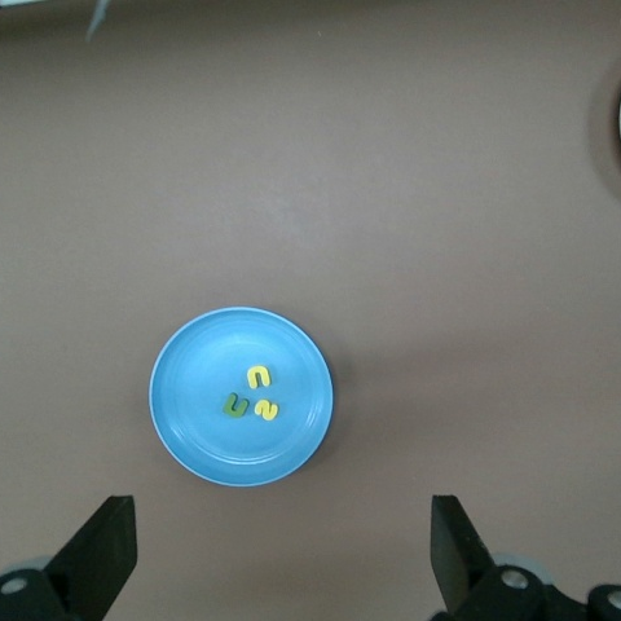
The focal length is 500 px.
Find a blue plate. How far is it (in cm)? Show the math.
Pixel: (249, 449)
Endpoints: (150, 397), (331, 397)
Size in the image = 331 - 150 = 181 px
True size ≈ 19.7 cm
Depth = focal length × true size / size in the image = 500 × 19.7 / 181 = 54.4 cm
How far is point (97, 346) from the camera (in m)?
0.56
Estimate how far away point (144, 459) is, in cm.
57.3
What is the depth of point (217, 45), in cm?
53.4
